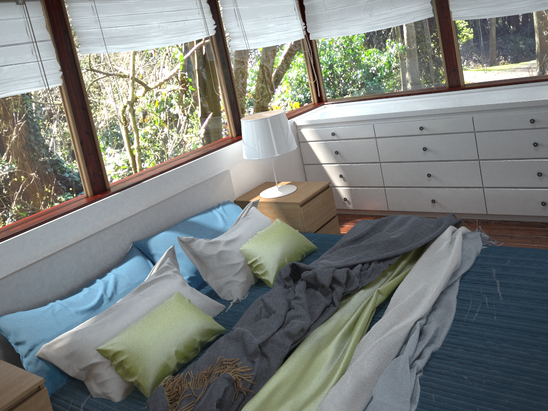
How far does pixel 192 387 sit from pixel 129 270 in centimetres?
95

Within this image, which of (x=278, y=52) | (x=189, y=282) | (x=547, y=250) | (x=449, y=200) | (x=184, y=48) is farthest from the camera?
(x=278, y=52)

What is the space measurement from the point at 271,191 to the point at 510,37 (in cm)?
227

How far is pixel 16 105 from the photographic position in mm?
2645

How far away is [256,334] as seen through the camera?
2.24m

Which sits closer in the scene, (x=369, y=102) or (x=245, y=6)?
(x=245, y=6)

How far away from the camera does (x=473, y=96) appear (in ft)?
12.8

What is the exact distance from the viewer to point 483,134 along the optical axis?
3596 millimetres

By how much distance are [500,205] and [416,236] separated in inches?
50.3

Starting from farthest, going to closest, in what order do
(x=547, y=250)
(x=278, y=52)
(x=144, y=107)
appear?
(x=278, y=52) > (x=144, y=107) > (x=547, y=250)

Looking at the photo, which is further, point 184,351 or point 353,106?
point 353,106

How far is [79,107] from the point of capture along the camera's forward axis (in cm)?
293

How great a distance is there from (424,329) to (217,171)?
200 cm

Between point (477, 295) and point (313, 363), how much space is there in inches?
34.0

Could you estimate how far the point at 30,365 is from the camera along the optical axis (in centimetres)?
238

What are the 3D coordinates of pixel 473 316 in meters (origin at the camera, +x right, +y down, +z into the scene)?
(0.84, 0.46, 2.26)

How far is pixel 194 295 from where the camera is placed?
8.77 feet

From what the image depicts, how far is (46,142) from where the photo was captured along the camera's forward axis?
2.80m

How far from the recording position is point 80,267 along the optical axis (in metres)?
2.83

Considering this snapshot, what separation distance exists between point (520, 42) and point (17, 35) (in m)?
3.59

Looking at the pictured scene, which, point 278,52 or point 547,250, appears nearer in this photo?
point 547,250

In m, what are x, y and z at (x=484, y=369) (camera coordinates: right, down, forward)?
(0.75, 0.57, 1.95)

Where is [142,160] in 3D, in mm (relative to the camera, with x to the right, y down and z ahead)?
(-868, -298, 3339)
